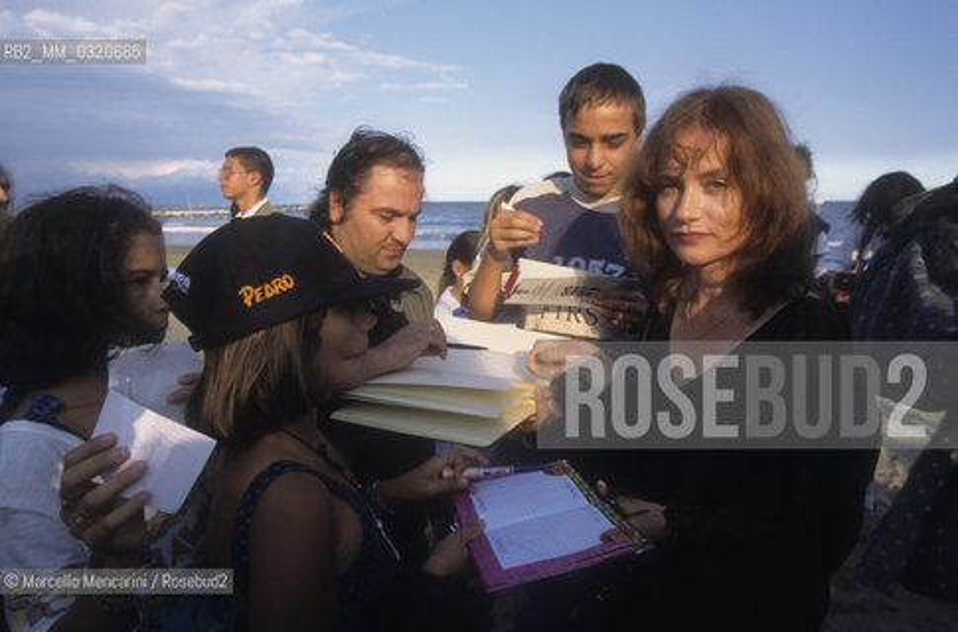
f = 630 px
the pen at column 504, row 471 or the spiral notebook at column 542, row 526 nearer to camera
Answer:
spiral notebook
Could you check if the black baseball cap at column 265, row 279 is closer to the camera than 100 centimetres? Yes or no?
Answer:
yes
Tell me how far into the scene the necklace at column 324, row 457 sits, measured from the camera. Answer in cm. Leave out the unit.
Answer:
70.3
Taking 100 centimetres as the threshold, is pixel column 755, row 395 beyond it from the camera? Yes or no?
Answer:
no
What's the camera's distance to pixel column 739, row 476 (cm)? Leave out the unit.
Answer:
65.5
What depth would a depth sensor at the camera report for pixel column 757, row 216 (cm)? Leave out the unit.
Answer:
70.9
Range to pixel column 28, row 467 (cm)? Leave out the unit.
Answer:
62.3
